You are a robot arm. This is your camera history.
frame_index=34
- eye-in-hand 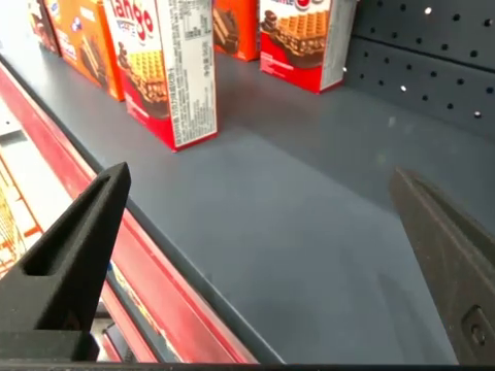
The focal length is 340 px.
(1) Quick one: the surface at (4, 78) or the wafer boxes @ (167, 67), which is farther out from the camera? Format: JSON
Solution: {"value": "surface at (4, 78)"}
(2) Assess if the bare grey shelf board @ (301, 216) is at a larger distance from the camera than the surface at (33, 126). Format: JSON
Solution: {"value": false}
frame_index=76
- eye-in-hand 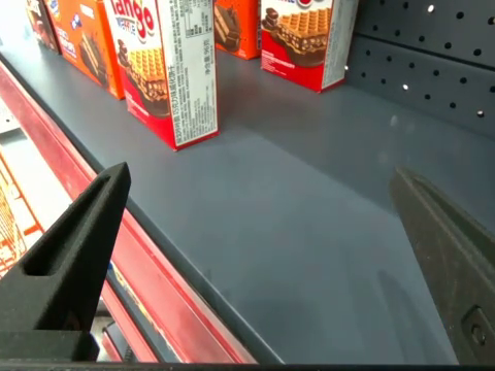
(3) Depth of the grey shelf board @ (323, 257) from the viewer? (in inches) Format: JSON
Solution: {"value_in": 8.1}
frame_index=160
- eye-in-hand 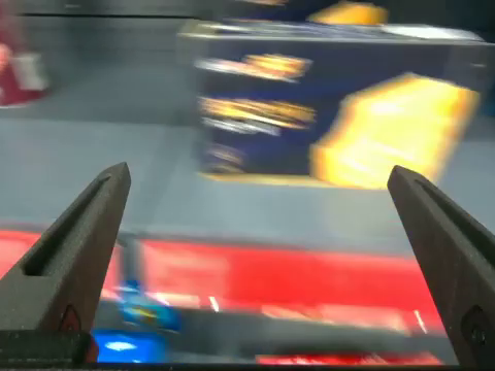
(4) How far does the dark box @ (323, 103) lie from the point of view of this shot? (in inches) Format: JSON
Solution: {"value_in": 8.4}
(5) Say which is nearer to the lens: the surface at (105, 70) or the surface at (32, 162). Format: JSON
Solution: {"value": "surface at (32, 162)"}
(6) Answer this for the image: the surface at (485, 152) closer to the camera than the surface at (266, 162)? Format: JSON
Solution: {"value": false}
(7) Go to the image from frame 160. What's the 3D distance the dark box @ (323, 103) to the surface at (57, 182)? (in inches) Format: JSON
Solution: {"value_in": 8.1}
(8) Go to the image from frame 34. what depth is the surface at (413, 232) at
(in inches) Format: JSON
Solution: {"value_in": 4.3}
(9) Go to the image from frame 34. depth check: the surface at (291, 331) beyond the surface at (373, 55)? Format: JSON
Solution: {"value": false}
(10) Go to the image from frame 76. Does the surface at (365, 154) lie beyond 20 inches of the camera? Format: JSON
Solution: {"value": false}
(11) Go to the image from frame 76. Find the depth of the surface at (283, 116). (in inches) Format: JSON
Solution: {"value_in": 13.9}
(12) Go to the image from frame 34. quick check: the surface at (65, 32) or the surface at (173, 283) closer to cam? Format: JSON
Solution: {"value": "surface at (173, 283)"}
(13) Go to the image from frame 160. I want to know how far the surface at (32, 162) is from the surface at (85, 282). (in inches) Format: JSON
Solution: {"value_in": 9.5}
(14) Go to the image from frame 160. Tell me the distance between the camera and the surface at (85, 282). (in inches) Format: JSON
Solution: {"value_in": 3.3}
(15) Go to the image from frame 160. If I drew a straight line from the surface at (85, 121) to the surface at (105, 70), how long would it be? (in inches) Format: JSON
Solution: {"value_in": 5.0}
